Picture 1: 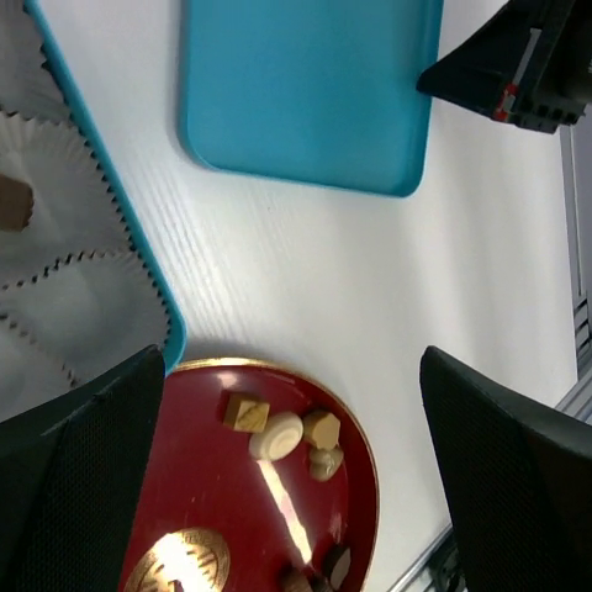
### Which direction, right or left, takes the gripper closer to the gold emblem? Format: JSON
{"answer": "left"}

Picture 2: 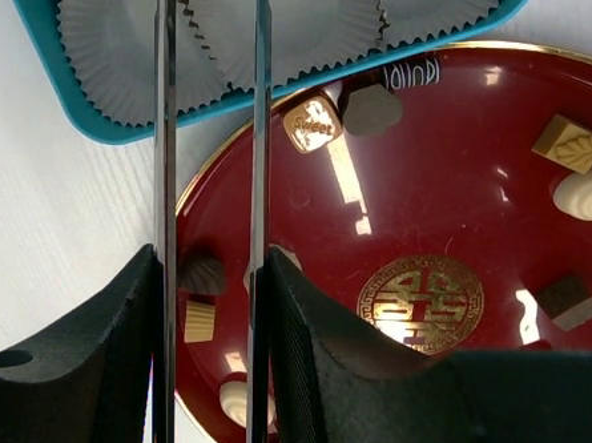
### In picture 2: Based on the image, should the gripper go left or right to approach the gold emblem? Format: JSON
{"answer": "right"}

